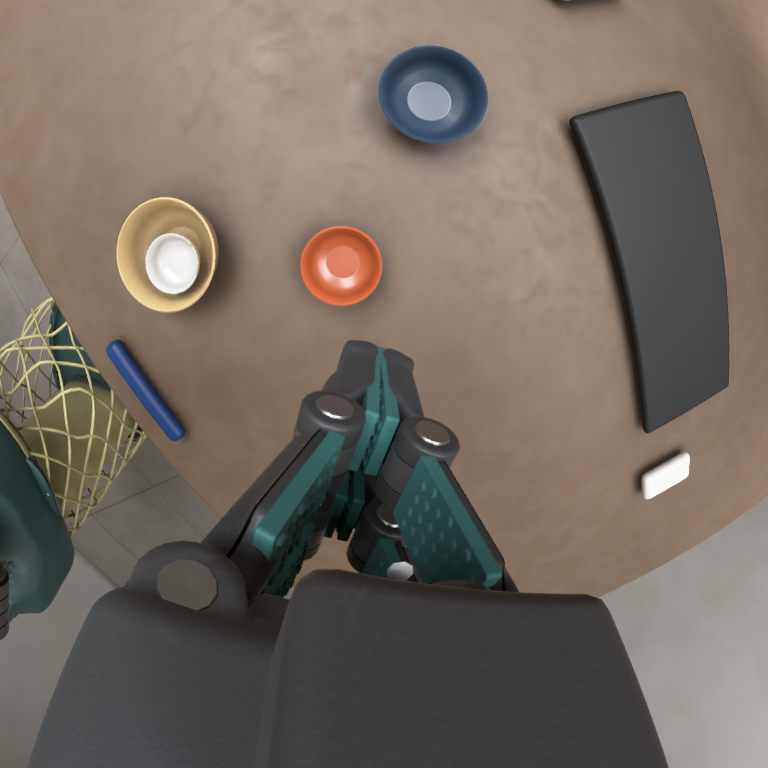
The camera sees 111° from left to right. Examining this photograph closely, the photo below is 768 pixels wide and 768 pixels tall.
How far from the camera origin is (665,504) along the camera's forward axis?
59.8cm

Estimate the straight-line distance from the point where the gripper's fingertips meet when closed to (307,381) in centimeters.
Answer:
33.8

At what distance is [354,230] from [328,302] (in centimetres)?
7.6

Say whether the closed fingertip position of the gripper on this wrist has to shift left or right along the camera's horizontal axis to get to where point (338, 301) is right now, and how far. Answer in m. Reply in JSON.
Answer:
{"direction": "left", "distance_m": 0.037}

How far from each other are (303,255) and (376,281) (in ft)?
0.249

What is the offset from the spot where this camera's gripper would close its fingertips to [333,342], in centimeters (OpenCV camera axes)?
(-4.8, -6.2, 30.6)

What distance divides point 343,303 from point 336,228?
0.075 metres

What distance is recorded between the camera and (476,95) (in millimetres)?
296

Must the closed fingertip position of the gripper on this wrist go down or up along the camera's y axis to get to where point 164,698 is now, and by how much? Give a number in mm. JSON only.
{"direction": "down", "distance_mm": 17}

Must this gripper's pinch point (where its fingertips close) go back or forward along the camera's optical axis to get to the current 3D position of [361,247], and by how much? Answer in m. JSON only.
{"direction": "forward", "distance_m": 0.248}

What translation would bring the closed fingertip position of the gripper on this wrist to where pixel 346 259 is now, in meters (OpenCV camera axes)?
(-0.030, -0.143, 0.256)

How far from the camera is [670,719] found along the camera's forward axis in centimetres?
103.9

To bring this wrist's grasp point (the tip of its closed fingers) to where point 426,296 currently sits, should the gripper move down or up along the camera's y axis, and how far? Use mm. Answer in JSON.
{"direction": "up", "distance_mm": 110}

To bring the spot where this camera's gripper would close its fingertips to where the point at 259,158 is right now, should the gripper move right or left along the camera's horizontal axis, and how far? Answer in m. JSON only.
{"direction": "left", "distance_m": 0.118}

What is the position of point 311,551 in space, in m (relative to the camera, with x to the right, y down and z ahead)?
(-0.021, 0.049, 0.107)

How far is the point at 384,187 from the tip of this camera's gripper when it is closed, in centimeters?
31.3

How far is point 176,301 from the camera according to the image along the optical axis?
0.376 metres

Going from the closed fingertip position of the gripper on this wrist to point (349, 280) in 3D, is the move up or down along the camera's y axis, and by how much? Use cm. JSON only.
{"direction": "up", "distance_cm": 12.3}

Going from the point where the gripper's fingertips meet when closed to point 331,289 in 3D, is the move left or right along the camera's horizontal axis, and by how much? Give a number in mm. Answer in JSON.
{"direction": "left", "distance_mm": 46}

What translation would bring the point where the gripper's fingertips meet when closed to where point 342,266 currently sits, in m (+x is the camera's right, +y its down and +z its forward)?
(-0.034, -0.137, 0.259)
